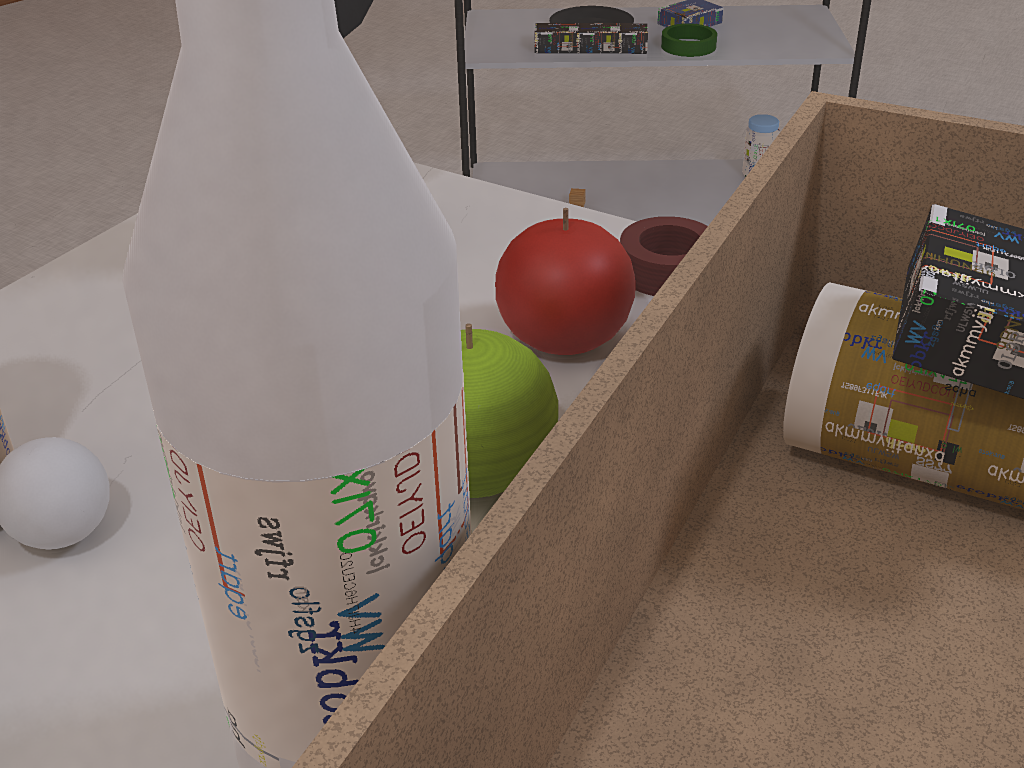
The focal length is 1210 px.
the ball at (52, 493) ↔ the spot at pixel (89, 95) distance (cm):
252.7
nearer item, the ball at (52, 493) vs the spot at pixel (34, 328):
ball at (52, 493)
depth reading for the spot at pixel (993, 164) (cm):
49.2
the spot at pixel (730, 558) z-depth (cm):
45.5
